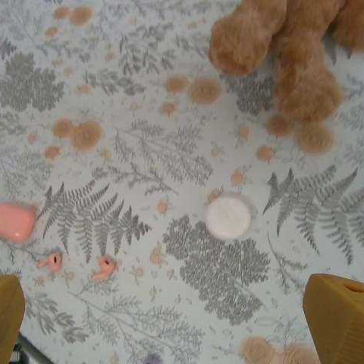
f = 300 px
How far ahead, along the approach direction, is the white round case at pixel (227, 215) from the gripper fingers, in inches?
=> approximately 8.0 inches
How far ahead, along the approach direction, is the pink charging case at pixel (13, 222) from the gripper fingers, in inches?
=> approximately 10.0 inches
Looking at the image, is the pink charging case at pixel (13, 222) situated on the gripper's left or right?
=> left
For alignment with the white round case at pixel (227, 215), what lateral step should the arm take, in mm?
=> 70 millimeters right
